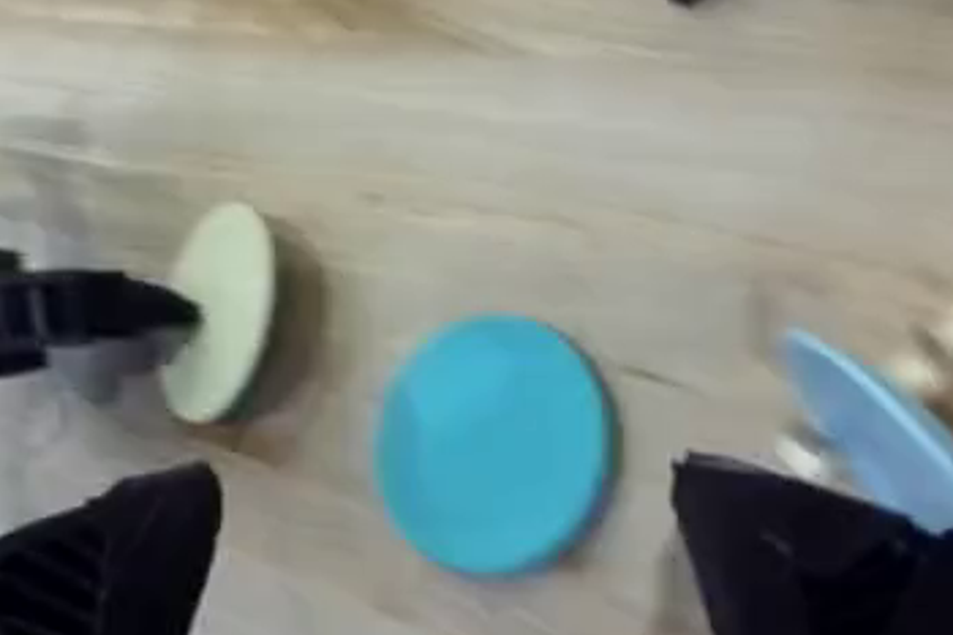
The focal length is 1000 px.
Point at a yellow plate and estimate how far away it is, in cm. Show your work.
Position in the image: (224, 312)
Edge pixels: (211, 420), (231, 202)
Span in the image = √((231 - 211)² + (420 - 202)²) = 219 px
True span ≈ 11.6 cm
Depth = focal length × true span / span in the image = 1000 × 11.6 / 219 = 53.0 cm
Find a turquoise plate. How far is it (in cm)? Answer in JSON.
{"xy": [496, 442], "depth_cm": 44.4}
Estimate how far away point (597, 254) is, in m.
0.443
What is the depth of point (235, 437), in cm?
52.3
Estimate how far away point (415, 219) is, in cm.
49.3
